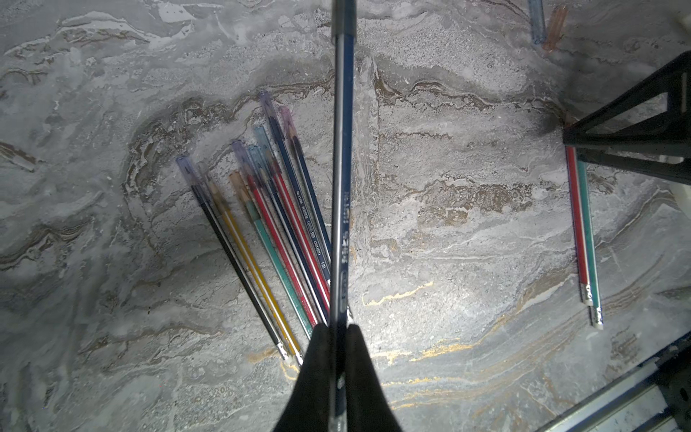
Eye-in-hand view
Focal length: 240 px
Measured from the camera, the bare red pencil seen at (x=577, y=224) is 24.0 cm away.
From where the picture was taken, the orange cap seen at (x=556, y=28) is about 26.2 cm away.
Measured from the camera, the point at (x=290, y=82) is 24.0 cm away.
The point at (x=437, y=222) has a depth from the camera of 23.3 cm.
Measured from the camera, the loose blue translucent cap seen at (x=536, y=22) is 26.2 cm away.
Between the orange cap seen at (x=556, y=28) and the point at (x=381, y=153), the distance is 23.8 cm.
